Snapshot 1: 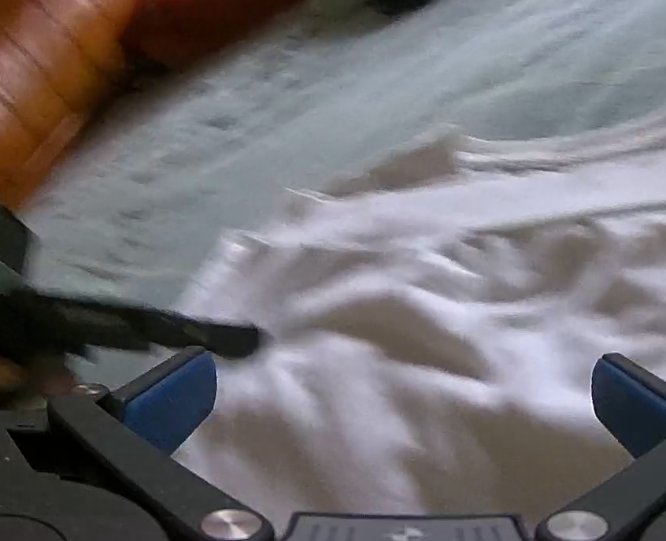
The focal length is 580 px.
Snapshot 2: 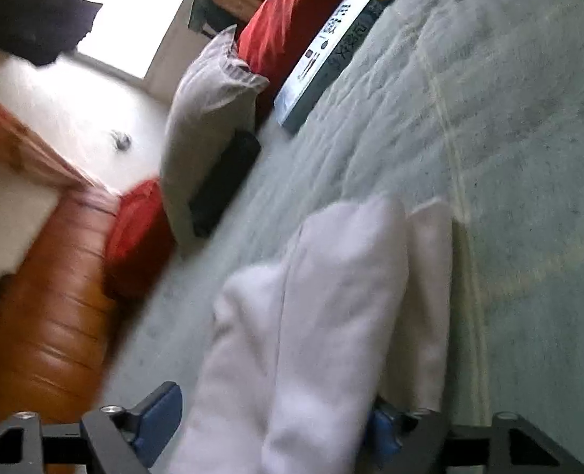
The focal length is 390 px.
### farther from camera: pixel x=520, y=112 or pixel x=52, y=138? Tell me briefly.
Looking at pixel x=520, y=112 and pixel x=52, y=138, the one further back is pixel x=52, y=138.

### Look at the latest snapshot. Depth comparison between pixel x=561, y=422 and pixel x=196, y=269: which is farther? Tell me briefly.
Seen from the camera, of pixel x=561, y=422 and pixel x=196, y=269 the further one is pixel x=196, y=269.

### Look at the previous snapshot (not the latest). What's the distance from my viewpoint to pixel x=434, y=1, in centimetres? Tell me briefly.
The range from the camera to pixel x=434, y=1 is 58.5 cm.

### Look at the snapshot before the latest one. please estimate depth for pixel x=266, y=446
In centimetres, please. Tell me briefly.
The range from the camera to pixel x=266, y=446 is 26.5 cm.

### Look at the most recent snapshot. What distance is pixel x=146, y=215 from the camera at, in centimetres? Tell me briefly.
From where the picture was taken, pixel x=146, y=215 is about 122.8 cm away.

